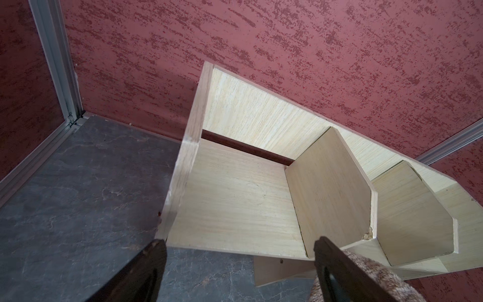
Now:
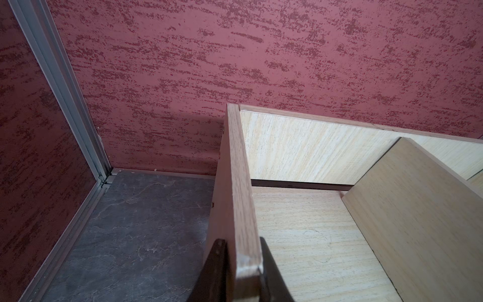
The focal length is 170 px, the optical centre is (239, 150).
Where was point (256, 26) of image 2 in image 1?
[252, 10]
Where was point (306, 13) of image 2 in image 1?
[297, 12]
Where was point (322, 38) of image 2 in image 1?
[306, 39]
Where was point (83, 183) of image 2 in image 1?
[50, 117]
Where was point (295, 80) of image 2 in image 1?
[277, 71]
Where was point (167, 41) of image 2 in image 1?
out of view
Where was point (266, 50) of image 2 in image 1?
[257, 36]
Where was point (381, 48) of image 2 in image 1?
[351, 64]
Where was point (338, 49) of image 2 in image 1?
[317, 54]
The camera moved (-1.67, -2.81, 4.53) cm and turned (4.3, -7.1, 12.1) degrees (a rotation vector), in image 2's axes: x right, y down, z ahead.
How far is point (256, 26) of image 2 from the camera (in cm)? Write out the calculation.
Match in image 1: (252, 10)
Lens distortion: small, but non-square pixels can throw off triangulation
Depth ~ 32.3 cm
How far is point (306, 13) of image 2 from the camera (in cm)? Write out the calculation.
Match in image 1: (297, 12)
Lens distortion: small, but non-square pixels can throw off triangulation
Depth ~ 31.5 cm
